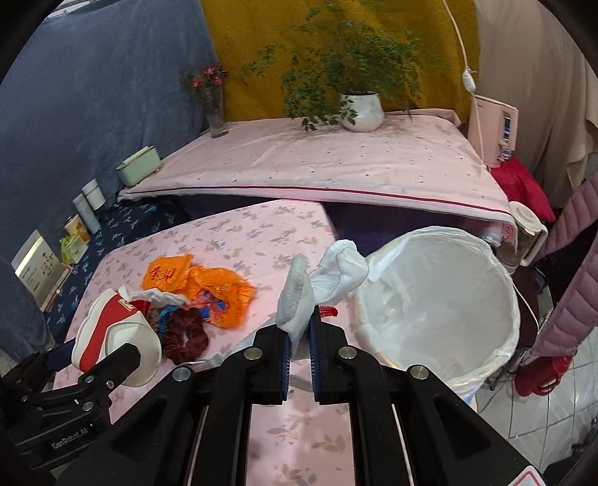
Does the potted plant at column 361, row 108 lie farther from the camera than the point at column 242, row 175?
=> yes
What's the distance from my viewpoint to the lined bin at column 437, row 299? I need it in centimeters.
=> The lined bin at column 437, row 299 sits about 40.4 cm away.
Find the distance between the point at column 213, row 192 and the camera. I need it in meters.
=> It's about 0.583 m away.
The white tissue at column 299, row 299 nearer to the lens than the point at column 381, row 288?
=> yes
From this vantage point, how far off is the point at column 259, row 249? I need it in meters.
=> It's about 0.410 m away.
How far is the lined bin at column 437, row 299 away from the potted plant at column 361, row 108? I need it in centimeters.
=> It comes to 61.8 cm.
